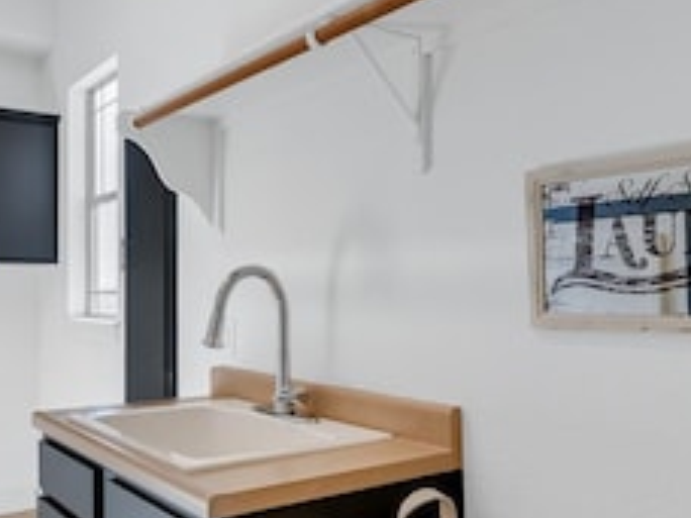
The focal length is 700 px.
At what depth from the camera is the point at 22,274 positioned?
3.40 metres

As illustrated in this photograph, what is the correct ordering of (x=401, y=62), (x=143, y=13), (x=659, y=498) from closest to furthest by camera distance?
(x=659, y=498), (x=401, y=62), (x=143, y=13)

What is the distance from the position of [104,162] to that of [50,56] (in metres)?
0.72

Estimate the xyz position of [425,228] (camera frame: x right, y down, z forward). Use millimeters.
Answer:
(139, -62, 1621)

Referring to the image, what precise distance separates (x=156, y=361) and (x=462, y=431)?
4.15 ft

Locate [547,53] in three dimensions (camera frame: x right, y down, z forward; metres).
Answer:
(0.33, -0.37, 1.44)

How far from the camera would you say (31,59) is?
3452 mm

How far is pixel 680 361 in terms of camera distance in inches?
49.9

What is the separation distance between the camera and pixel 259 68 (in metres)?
1.56

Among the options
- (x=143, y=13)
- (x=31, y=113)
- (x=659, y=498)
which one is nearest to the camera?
(x=659, y=498)

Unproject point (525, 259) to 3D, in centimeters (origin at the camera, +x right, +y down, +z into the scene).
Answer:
(30, 1, 145)

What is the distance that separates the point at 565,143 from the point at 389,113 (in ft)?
1.40

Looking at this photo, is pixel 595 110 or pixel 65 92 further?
pixel 65 92

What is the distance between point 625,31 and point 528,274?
44cm

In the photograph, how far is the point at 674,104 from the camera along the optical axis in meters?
1.28

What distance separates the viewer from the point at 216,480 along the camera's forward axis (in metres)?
1.20

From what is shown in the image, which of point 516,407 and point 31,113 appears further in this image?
point 31,113

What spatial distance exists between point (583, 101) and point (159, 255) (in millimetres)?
1522

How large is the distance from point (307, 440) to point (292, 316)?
0.43 m

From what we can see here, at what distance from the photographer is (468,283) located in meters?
1.55

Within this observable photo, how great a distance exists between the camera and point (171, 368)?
7.69ft

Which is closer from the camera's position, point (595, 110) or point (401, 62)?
point (595, 110)

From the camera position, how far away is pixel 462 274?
1.56m
